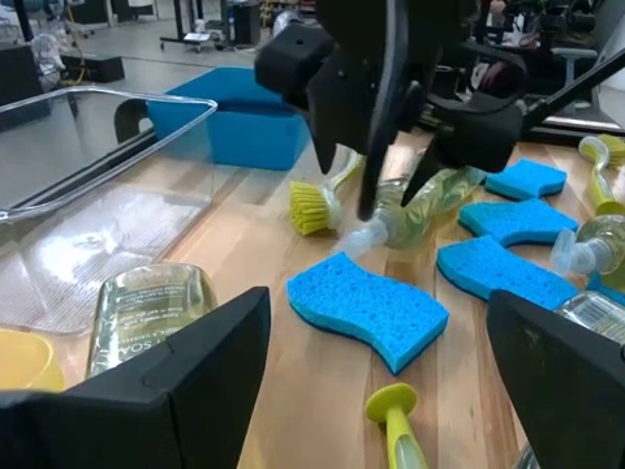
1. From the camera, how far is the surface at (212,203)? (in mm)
approximately 455 mm
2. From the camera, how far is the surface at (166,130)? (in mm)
approximately 517 mm
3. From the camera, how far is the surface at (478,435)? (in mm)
approximately 228 mm
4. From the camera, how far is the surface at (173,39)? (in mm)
approximately 5524 mm
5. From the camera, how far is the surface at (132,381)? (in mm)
approximately 62 mm
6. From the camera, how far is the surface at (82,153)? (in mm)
approximately 476 mm
